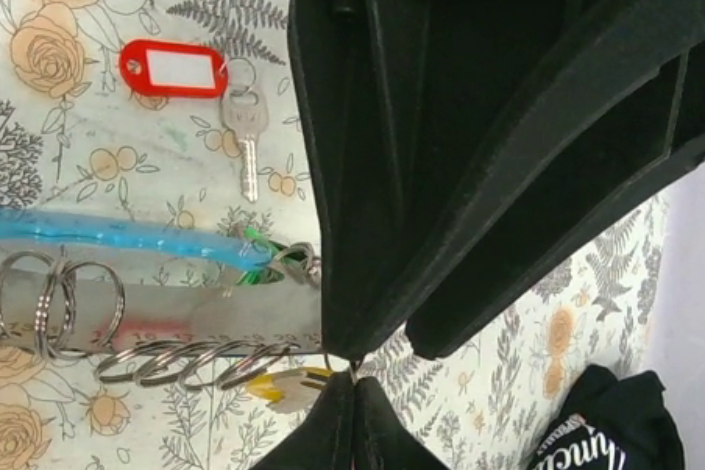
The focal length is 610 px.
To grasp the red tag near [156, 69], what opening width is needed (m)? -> 0.022 meters.
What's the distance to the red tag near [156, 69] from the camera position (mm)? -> 250 millimeters.
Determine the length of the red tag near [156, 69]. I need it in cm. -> 4.6 centimeters.
